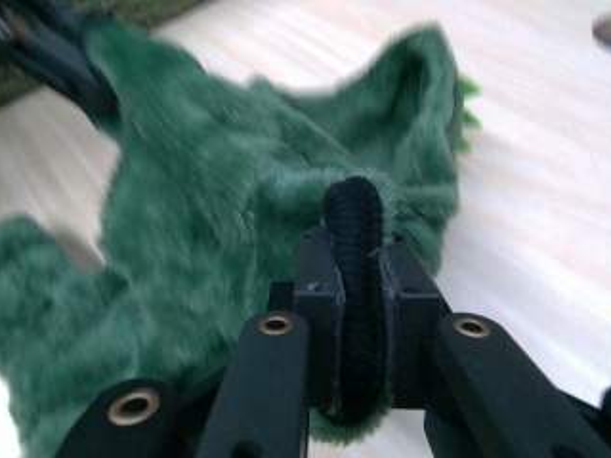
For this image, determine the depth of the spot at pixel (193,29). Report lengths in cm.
34.3
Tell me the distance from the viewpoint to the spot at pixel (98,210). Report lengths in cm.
24.6
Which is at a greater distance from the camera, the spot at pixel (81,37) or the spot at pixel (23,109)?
spot at pixel (23,109)
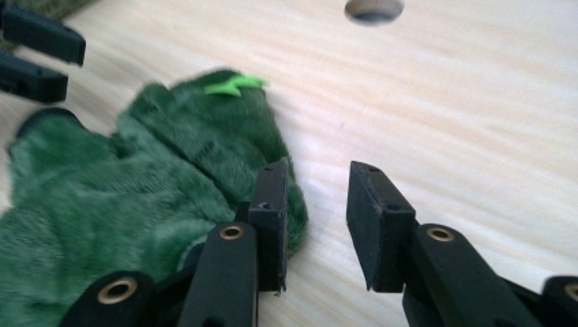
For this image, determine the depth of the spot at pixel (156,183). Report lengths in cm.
15.0
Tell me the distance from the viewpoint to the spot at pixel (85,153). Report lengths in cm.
15.9
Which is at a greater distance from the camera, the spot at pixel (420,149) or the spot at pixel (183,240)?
spot at pixel (420,149)
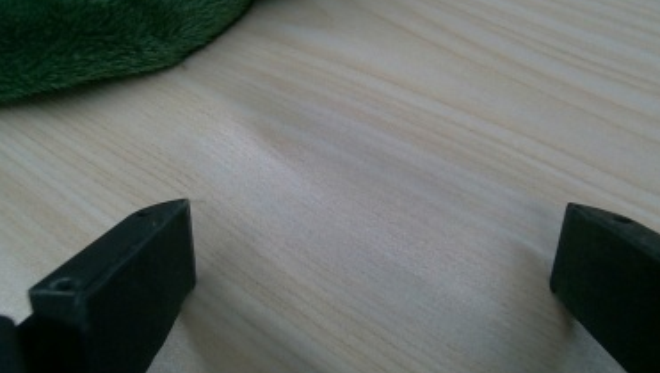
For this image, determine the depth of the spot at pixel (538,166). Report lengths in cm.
11.5
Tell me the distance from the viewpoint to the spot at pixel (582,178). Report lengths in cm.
11.3
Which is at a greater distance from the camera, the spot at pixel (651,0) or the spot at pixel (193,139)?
spot at pixel (651,0)
